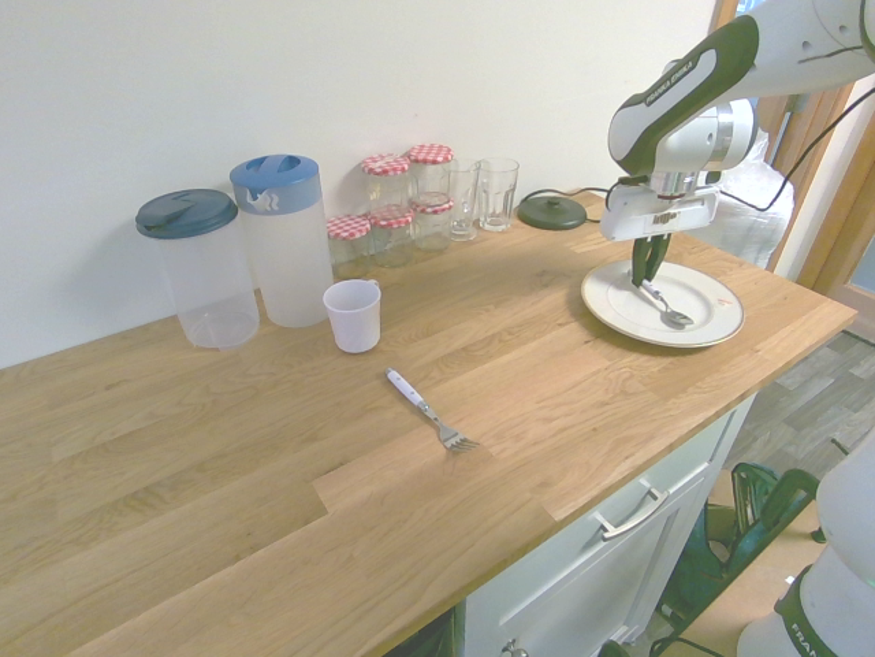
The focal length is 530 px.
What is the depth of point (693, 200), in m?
0.837
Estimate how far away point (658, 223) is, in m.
0.835
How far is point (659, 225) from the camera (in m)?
0.838
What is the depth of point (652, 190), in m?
0.793
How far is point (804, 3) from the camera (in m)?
0.448
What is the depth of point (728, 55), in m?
0.502
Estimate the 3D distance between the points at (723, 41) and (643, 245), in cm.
38.4
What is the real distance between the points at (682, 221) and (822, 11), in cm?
43.0
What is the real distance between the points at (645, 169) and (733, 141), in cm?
10.5
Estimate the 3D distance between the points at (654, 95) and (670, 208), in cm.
26.4
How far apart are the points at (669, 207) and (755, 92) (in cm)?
32.0
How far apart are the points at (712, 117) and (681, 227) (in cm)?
23.7
